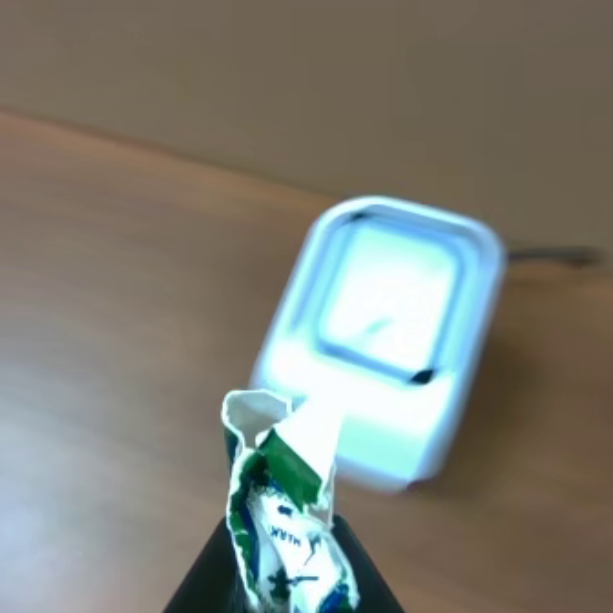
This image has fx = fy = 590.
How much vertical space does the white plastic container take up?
3.5 inches

